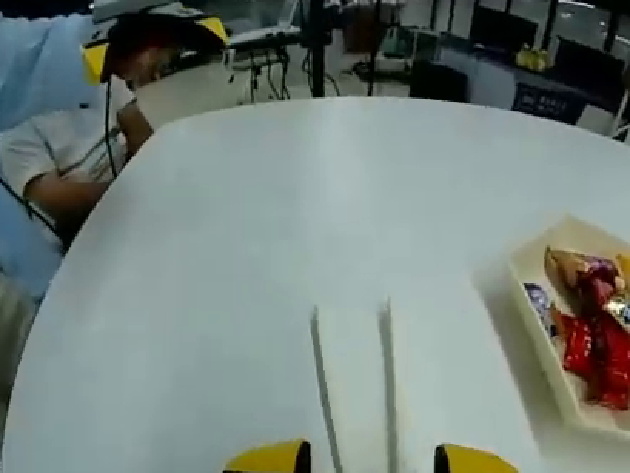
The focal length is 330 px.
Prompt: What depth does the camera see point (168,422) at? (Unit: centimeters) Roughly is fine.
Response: 15 cm.

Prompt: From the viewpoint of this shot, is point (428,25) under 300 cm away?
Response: No.

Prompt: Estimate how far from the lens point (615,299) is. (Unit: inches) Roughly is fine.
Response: 6 in.

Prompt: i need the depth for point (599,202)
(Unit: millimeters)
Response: 310 mm.

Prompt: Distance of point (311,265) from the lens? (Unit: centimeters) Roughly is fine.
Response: 24 cm.

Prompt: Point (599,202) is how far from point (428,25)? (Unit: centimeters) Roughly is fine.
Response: 525 cm.

